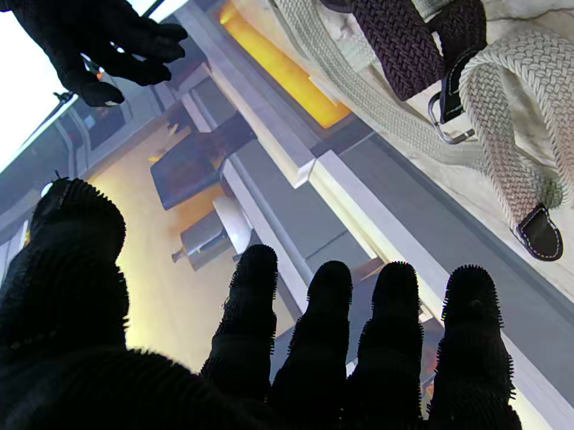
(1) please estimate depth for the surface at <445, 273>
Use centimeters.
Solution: approx. 43.9 centimeters
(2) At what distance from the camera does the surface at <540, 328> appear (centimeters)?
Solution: approx. 37.1 centimeters
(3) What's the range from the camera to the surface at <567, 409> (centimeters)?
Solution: approx. 32.5 centimeters
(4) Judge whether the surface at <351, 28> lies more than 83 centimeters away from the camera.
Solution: no
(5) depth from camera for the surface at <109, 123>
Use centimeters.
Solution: approx. 98.3 centimeters
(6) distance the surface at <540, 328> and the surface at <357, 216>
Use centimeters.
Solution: approx. 28.0 centimeters
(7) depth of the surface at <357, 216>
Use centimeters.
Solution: approx. 52.9 centimeters
